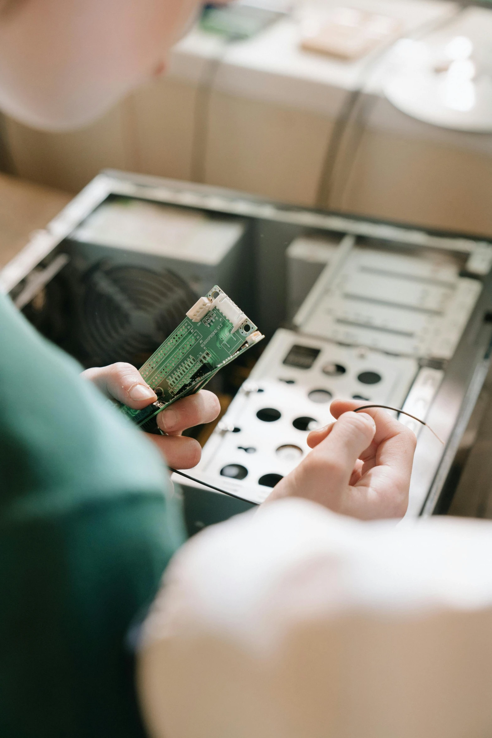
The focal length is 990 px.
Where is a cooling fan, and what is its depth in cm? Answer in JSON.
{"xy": [128, 312], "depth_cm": 99.8}
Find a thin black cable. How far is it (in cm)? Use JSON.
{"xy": [357, 409], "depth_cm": 75.8}
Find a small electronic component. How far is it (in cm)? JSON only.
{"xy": [195, 352], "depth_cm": 70.2}
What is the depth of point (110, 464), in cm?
45.5
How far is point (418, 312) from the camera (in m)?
0.981
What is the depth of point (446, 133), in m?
1.171
